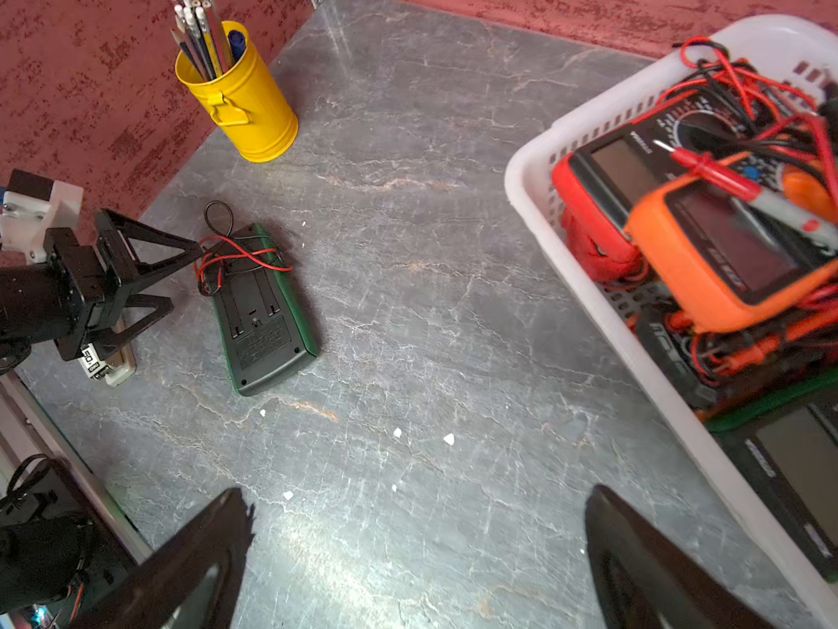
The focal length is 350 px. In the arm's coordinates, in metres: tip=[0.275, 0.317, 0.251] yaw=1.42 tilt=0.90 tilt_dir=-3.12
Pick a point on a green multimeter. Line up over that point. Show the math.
Green multimeter: at (268, 337)
Where the gripper would land: (470, 488)
Offset right in the image ≈ -0.192 m
Offset up in the image ≈ 0.128 m
Image right, in the arm's axes = (cos(yaw), sin(yaw)) = (cos(1.42), sin(1.42)) = (0.150, 0.989)
Image up, in the arm's axes = (-sin(yaw), cos(yaw)) = (-0.989, 0.150)
Move = offset right · image right + offset up · image up = -0.192 · (0.150, 0.989) + 0.128 · (-0.989, 0.150) = (-0.155, -0.171) m
New position = tip + move = (0.275, 0.317) + (-0.155, -0.171) = (0.120, 0.146) m
Length of the move = √((-0.155)² + (-0.171)²) = 0.231 m
Lined up before the move (within 0.02 m)? 0.231 ≥ 0.02, so no
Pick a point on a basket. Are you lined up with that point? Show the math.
Basket: at (789, 46)
Where the gripper would land: (470, 488)
Offset right in the image ≈ 0.273 m
Offset up in the image ≈ 0.297 m
Image right, in the arm's axes = (cos(yaw), sin(yaw)) = (cos(1.42), sin(1.42)) = (0.150, 0.989)
Image up, in the arm's axes = (-sin(yaw), cos(yaw)) = (-0.989, 0.150)
Move = offset right · image right + offset up · image up = 0.273 · (0.150, 0.989) + 0.297 · (-0.989, 0.150) = (-0.253, 0.315) m
New position = tip + move = (0.275, 0.317) + (-0.253, 0.315) = (0.022, 0.632) m
Length of the move = √((-0.253)² + 0.315²) = 0.404 m
Lined up (within 0.02 m)? 0.404 ≥ 0.02, so no
